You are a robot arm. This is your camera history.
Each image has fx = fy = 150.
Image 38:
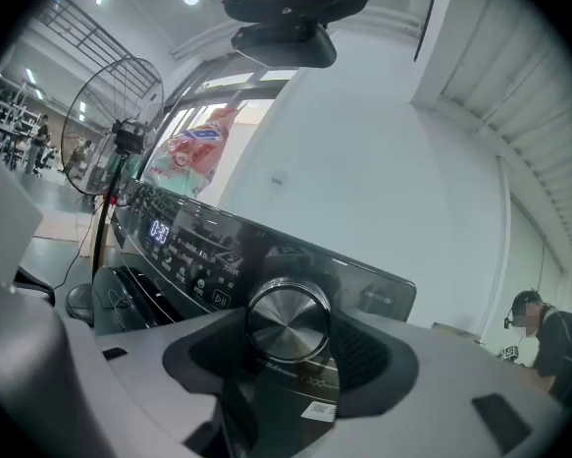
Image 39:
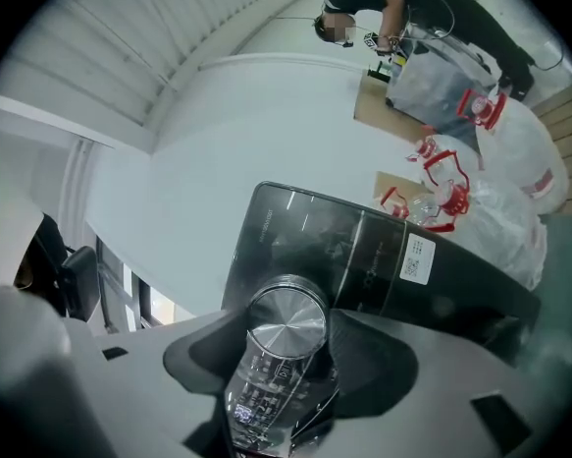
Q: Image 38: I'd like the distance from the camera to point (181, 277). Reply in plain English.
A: About 13 cm.
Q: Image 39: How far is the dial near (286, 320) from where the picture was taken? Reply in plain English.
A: It's 9 cm away.
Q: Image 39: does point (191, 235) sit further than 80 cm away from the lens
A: yep
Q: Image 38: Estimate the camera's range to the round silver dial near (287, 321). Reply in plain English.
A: Depth: 9 cm.
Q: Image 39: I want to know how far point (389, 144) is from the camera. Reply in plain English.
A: Its depth is about 87 cm.
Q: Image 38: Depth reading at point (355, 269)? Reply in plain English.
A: Looks like 11 cm.
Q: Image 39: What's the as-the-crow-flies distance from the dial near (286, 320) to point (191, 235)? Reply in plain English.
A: ~123 cm
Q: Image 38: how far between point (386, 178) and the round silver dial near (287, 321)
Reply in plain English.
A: They're about 116 cm apart.
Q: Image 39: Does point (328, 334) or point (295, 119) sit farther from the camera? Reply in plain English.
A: Point (295, 119) is further away.
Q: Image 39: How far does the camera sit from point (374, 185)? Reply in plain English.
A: Roughly 88 cm from the viewpoint.
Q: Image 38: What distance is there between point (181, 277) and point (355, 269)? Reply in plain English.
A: Around 16 cm.
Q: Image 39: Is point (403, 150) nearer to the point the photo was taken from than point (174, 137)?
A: yep
